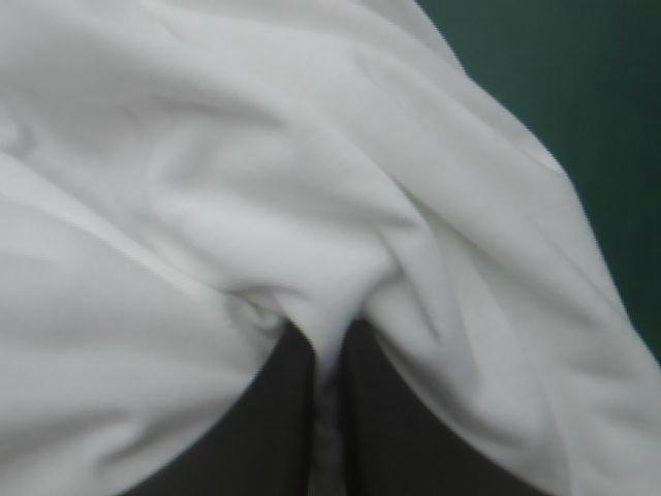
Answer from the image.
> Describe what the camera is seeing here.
A crumpled piece of white fabric fills most of the view, with soft folds running across it. Dark shapes, probably the gripper's fingers, reach in at the bottom where the cloth bunches up. A dark green surface shows at the upper right, and the picture is a bit blurry.
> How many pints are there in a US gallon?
There are 8 pints in a US gallon.
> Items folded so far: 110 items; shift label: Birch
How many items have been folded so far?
110 items
> What's the distance between the T-shirt at (310, 206) and point (89, 428)? Roughly is fine. Reply in plain English.
I'd say 7cm.
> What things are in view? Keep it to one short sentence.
White crumpled cloth, a dark green background and dark shapes at the bottom that look like gripper fingers.
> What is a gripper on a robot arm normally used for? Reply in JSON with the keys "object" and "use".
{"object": "gripper", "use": "grasping, holding and moving things"}
